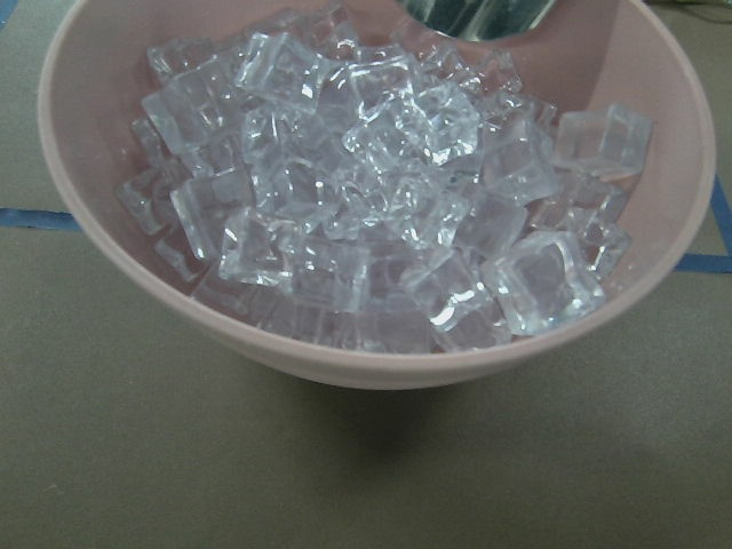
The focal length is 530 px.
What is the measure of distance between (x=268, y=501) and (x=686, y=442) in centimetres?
16.4

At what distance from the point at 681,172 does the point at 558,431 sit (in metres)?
0.105

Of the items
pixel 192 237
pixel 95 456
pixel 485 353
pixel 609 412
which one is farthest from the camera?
pixel 609 412

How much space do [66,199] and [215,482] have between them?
4.44 inches

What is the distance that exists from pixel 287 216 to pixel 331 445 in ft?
0.286

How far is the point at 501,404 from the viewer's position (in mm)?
213

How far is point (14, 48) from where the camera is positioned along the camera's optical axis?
29.3 centimetres

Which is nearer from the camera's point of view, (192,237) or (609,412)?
(192,237)

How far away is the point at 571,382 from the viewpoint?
219 millimetres

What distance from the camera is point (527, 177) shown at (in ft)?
0.630

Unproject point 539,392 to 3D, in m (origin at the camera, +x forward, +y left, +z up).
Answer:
(0.216, -0.070, -0.047)

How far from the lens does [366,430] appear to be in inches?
8.02

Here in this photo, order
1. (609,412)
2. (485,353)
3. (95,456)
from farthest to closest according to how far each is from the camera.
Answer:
(609,412)
(95,456)
(485,353)

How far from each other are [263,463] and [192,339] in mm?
59

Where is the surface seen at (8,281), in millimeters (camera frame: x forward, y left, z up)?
(224, 151, -2)

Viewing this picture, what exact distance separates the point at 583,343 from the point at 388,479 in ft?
0.336

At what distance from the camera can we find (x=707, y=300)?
24.5cm

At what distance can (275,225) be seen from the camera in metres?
0.174

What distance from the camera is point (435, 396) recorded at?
212mm

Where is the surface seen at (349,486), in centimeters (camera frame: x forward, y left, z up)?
(19.3, 0.6, -7.6)

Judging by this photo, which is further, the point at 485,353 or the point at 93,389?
the point at 93,389

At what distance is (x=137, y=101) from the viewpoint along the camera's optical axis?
194 mm

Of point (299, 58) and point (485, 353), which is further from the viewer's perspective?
point (299, 58)
